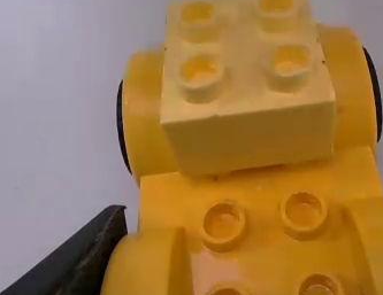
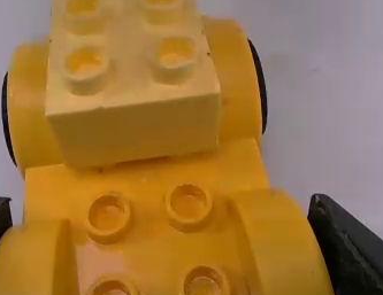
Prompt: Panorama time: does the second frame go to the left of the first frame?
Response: no

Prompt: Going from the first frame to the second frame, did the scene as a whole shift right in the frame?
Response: no

